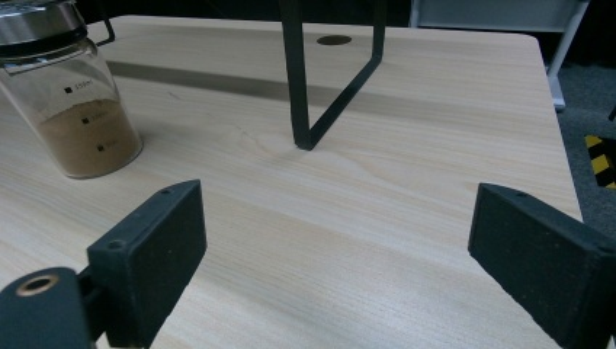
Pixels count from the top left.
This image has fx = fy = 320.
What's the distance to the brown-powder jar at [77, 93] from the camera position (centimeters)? 19.3 centimeters
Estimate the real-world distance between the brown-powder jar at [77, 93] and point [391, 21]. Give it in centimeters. 221.6 centimeters
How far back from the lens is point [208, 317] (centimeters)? 12.7 centimeters
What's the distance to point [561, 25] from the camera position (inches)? 62.2 inches
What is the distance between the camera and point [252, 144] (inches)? 9.2 inches
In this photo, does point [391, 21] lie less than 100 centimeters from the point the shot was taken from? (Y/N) N
